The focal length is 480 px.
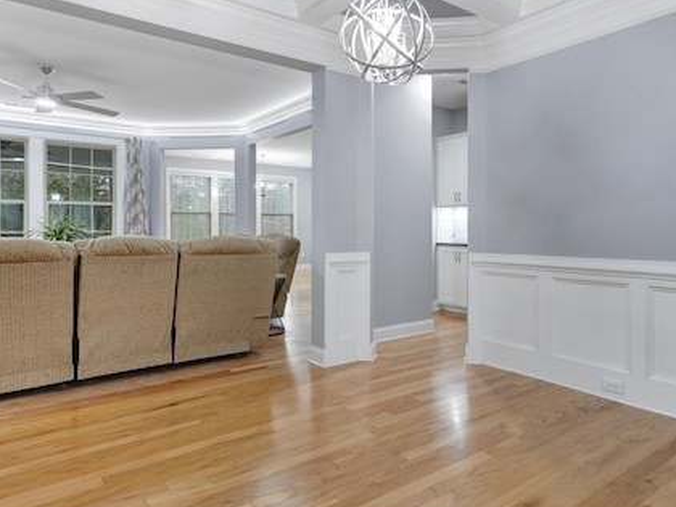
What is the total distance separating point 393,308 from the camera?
4691mm

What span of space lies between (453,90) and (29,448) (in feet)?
16.0

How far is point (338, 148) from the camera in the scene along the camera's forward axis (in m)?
3.81

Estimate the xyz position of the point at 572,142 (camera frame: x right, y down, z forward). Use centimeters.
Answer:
(162, -77, 306)

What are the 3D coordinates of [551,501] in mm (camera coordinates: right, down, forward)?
(850, 978, 1857)

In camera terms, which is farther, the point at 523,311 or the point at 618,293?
the point at 523,311

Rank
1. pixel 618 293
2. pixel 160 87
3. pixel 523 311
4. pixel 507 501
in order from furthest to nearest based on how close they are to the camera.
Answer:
pixel 160 87, pixel 523 311, pixel 618 293, pixel 507 501

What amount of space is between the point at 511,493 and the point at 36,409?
2.78 meters

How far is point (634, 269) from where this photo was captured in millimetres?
2726

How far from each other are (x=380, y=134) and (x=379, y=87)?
438 mm

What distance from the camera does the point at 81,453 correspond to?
2.54 meters

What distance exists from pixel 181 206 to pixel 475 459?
377 inches

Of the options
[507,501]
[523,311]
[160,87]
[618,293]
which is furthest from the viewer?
[160,87]

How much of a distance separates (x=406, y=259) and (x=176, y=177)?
7.45 m

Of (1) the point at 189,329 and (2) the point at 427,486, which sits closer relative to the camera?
(2) the point at 427,486

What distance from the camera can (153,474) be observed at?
2289mm

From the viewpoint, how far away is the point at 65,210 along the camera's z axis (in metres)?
7.58

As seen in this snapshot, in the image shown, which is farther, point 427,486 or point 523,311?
point 523,311

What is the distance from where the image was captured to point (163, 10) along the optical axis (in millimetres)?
3036

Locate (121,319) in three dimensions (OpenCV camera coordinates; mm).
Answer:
(-1515, 456, 3658)

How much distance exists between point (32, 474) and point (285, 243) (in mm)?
3252

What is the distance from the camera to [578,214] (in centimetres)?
304

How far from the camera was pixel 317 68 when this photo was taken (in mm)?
3752
